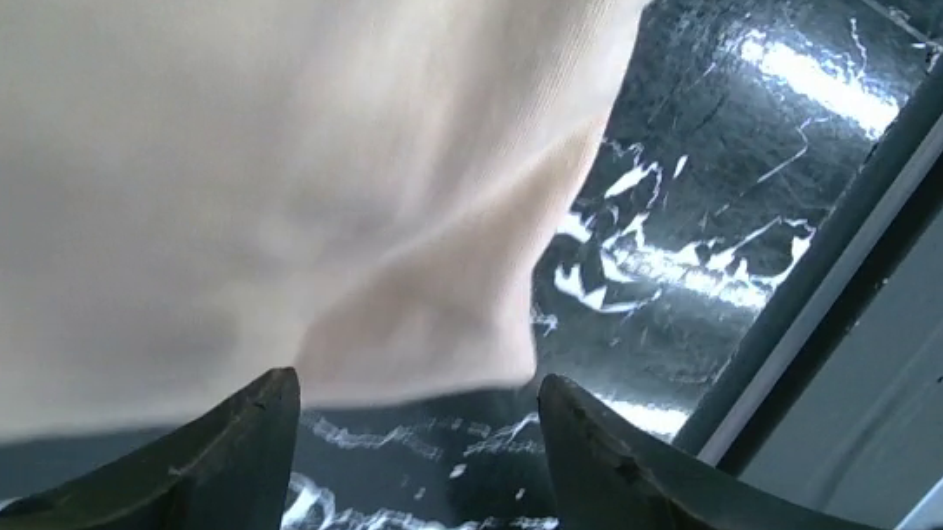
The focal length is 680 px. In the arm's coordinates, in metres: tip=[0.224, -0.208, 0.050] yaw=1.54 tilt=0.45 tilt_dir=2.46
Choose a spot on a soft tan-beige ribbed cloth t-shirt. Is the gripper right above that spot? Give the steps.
Soft tan-beige ribbed cloth t-shirt: at (211, 131)
Where the gripper would land: (393, 333)
Offset right in the picture ≈ -0.037 m
Offset up in the picture ≈ 0.058 m
Picture right, in the arm's axes = (cos(yaw), sin(yaw)) = (cos(1.54), sin(1.54)) = (0.031, 1.000)
Picture up, in the arm's axes = (-sin(yaw), cos(yaw)) = (-1.000, 0.031)
Move = offset right × picture right + offset up × picture up = -0.037 × (0.031, 1.000) + 0.058 × (-1.000, 0.031) = (-0.059, -0.035) m
Goal = tip + move = (0.224, -0.208) + (-0.059, -0.035) = (0.165, -0.243) m
Distance to move = √((-0.059)² + (-0.035)²) = 0.069 m
Lined up (within 0.02 m)? 0.069 ≥ 0.02, so no
